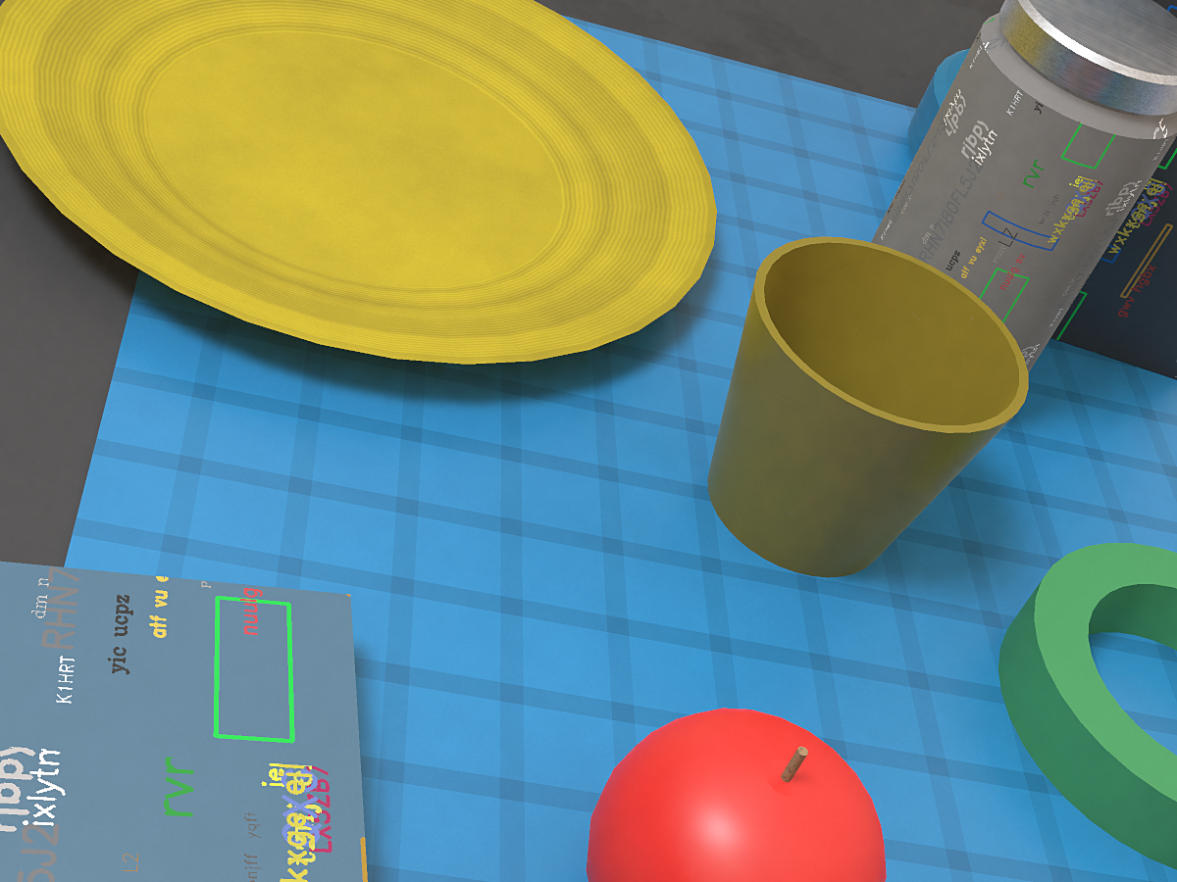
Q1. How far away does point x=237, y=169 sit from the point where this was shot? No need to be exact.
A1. Roughly 60 centimeters.

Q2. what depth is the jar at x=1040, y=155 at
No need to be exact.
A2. Around 55 centimeters.

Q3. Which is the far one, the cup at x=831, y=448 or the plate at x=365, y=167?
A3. I think the plate.

